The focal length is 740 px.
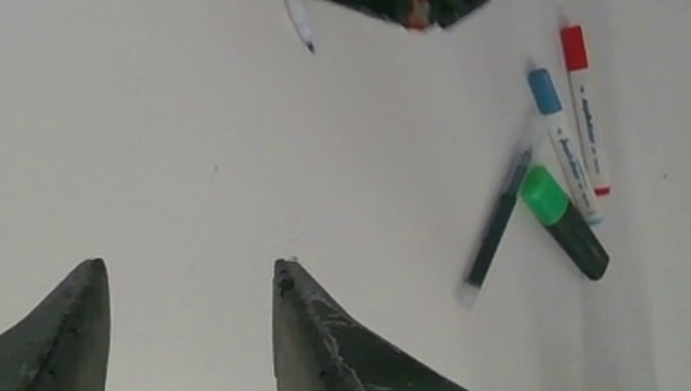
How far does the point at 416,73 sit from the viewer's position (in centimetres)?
45.3

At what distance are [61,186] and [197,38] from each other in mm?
100

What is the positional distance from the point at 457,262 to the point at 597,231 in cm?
15.1

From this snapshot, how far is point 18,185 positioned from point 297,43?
0.168 meters

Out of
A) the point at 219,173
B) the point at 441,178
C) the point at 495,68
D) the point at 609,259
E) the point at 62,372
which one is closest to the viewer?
the point at 62,372

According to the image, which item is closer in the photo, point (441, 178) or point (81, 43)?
point (81, 43)

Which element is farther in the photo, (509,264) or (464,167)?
(509,264)

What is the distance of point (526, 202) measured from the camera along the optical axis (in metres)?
0.518

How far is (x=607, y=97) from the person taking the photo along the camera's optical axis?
0.588m

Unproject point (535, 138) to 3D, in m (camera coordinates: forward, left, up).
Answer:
(0.530, -0.123, 0.038)

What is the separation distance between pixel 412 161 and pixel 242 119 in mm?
123

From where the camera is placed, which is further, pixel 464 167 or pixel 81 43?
pixel 464 167

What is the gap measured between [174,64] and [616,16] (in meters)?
0.382

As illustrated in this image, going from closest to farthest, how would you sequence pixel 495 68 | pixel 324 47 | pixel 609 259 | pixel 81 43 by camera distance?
pixel 81 43, pixel 324 47, pixel 495 68, pixel 609 259

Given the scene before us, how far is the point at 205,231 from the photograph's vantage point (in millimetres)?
356

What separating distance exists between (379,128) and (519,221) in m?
0.139

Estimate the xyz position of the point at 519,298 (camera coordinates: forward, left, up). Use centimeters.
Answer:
(52.2, -11.1, -6.8)

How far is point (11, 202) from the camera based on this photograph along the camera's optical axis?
291 mm

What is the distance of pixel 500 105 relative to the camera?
1.658 ft

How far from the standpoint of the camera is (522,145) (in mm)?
522

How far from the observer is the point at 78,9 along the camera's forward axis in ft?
1.018

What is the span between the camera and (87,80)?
1.027 ft

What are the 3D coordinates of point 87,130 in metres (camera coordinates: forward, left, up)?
(0.313, 0.114, 0.029)
